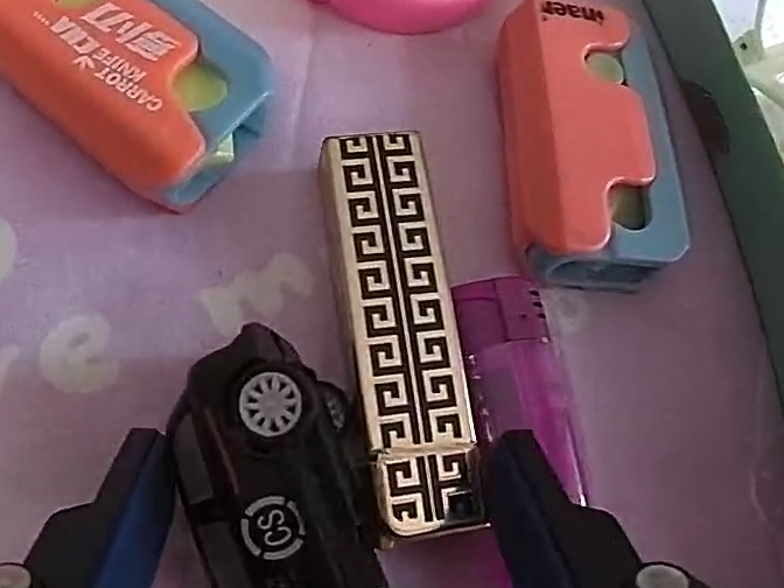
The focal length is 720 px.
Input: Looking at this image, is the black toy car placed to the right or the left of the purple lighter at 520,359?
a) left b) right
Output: a
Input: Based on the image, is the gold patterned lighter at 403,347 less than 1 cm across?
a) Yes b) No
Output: b
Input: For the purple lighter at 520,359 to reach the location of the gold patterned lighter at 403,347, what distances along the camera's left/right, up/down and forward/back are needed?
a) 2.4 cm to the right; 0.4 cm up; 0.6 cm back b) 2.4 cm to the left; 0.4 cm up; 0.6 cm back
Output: b
